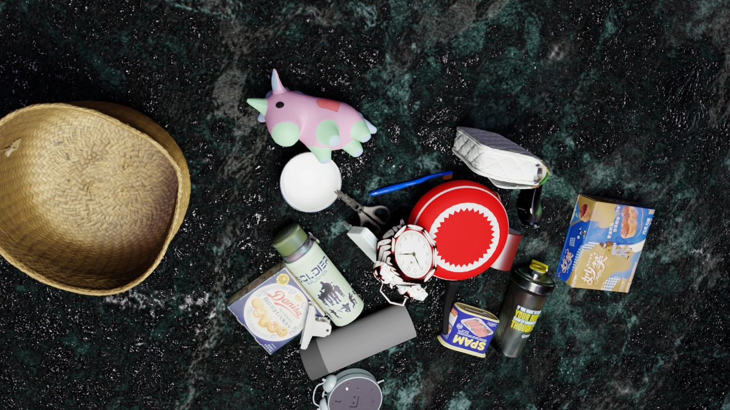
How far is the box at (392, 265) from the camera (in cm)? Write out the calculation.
Edges: (352, 240), (434, 240)
Real size across the line of sight ≈ 16.5 cm
Size in pixels = 434 - 352 = 82 px
Focal length ≈ 520 px
Depth = focal length × real size / size in pixels = 520 × 16.5 / 82 = 104.6 cm
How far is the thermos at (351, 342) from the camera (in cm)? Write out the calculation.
Edges: (303, 364), (411, 317)
Real size across the line of sight ≈ 25.2 cm
Size in pixels = √((411 - 303)² + (364 - 317)²) = 118 px
Depth = focal length × real size / size in pixels = 520 × 25.2 / 118 = 111.1 cm
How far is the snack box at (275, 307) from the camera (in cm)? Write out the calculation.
Edges: (251, 281), (296, 337)
Real size across the line of sight ≈ 14.8 cm
Size in pixels = √((296 - 251)² + (337 - 281)²) = 72 px
Depth = focal length × real size / size in pixels = 520 × 14.8 / 72 = 106.9 cm
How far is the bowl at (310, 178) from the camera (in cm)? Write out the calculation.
Edges: (279, 182), (341, 182)
Real size across the line of sight ≈ 12.1 cm
Size in pixels = 341 - 279 = 62 px
Depth = focal length × real size / size in pixels = 520 × 12.1 / 62 = 101.5 cm
